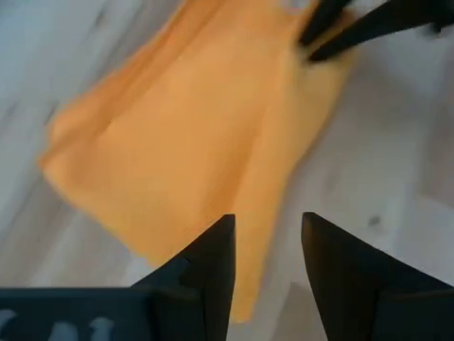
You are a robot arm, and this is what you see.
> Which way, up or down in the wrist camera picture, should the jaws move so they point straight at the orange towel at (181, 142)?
Up
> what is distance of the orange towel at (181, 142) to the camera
0.185 meters
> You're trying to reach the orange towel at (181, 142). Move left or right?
Left
